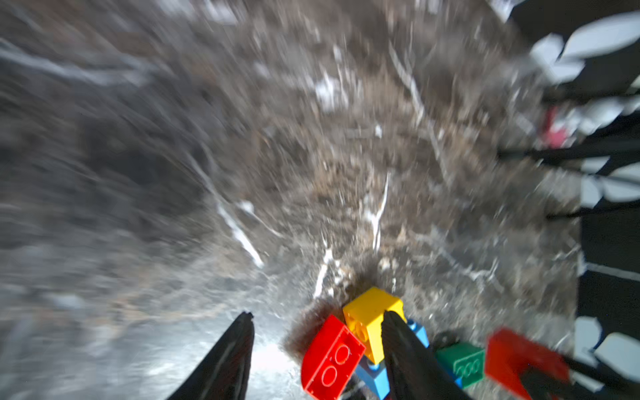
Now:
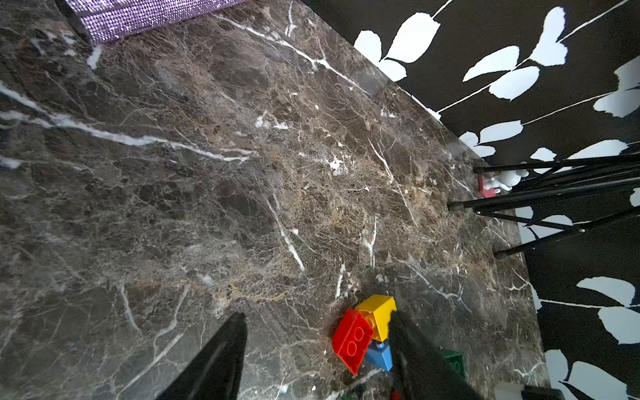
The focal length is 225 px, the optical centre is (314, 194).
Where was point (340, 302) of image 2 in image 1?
[320, 303]
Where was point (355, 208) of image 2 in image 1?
[355, 163]
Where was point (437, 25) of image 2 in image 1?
out of view
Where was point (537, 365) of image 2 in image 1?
[565, 337]
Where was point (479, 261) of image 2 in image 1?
[525, 226]
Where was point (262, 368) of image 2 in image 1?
out of view
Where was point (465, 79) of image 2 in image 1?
out of view
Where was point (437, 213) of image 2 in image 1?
[482, 165]
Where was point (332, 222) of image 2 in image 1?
[314, 187]
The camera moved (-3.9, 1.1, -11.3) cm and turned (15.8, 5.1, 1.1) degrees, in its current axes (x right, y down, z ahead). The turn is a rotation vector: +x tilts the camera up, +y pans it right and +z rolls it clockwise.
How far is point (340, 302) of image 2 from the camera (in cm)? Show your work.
Match in image 1: (320, 303)
Lens distortion: small, but non-square pixels can throw off triangulation
Depth by eye ≈ 26.9 cm
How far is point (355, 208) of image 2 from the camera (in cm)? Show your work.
Match in image 1: (355, 163)
Lens distortion: small
With the camera's turn undone = (355, 163) rotated by (-15.8, -5.1, -1.1) degrees = (334, 225)
Disparity in x = 334 − 355 = -21 px
Pixels from centre = 334 − 314 = 20 px
Depth = (focal length × move right − pixels from centre × move ahead) / disparity = (225 × (-3.9) − 20 × (-11.3)) / (-21) = (-877.5 − (-226)) / (-21) = -651.5 / (-21) = 31.0 cm
